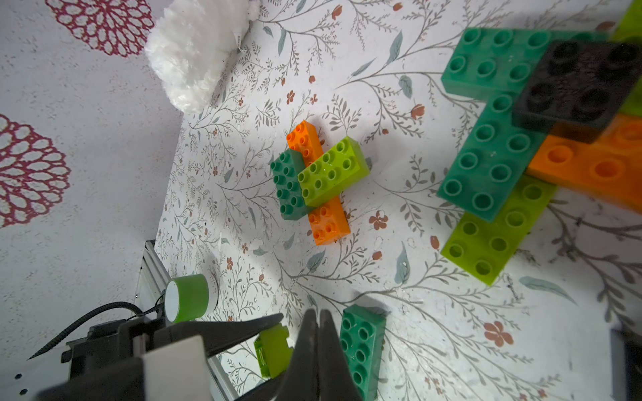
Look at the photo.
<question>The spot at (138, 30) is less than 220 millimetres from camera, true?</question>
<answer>no</answer>
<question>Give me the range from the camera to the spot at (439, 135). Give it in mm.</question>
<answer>180</answer>
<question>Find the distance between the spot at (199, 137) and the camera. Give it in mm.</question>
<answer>481</answer>
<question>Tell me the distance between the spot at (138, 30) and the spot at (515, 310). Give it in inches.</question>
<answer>30.8</answer>
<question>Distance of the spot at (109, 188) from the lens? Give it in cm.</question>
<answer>55.2</answer>
